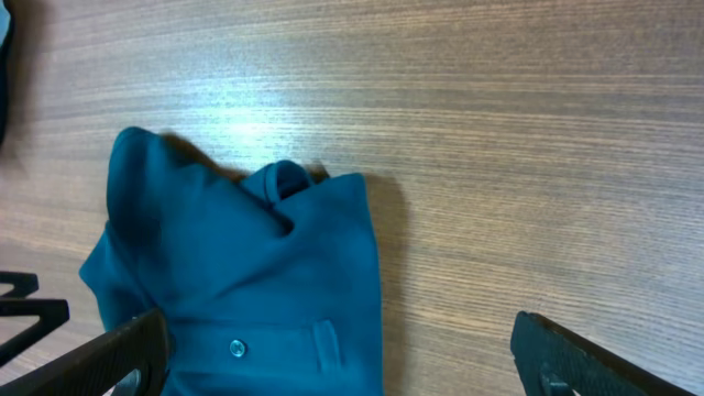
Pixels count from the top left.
tcp to the blue knit fabric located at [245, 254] along the approach axis, how far
Options: 0.268 metres | 0.126 metres | 0.570 metres
Answer:
0.126 metres
If the gripper were to line up with the blue knit fabric, would it shift left or right?
Options: left | right
Answer:
left
